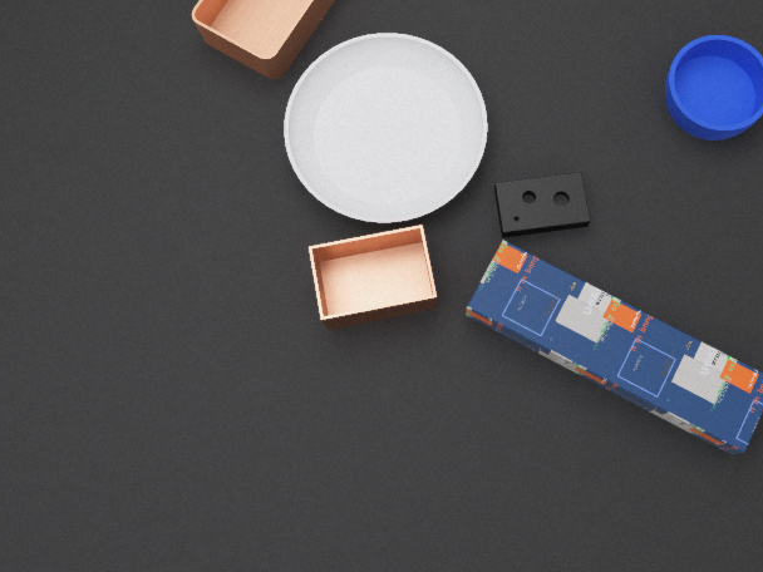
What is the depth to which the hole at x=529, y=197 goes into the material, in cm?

1

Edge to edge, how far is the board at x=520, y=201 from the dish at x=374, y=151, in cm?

2

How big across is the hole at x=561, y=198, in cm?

1

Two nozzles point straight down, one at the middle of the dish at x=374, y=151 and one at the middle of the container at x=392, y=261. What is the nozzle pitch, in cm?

11

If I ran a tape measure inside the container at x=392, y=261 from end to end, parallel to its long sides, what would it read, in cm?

8

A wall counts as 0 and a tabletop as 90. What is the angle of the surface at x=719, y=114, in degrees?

90

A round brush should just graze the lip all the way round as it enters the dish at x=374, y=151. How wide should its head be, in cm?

14

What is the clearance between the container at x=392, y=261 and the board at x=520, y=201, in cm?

6

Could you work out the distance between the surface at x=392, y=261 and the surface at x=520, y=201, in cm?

10

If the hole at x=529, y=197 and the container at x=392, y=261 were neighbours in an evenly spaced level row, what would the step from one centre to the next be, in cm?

13

